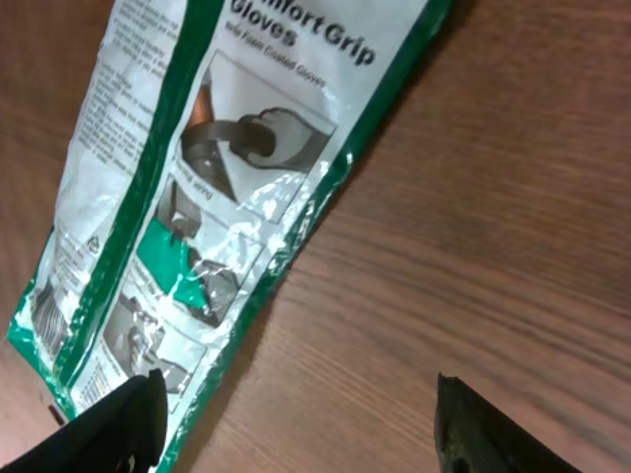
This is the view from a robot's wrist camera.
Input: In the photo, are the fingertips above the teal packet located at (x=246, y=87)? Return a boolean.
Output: False
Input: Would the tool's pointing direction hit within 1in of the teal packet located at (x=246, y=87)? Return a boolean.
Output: False
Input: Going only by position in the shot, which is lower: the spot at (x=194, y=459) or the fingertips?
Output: The spot at (x=194, y=459)
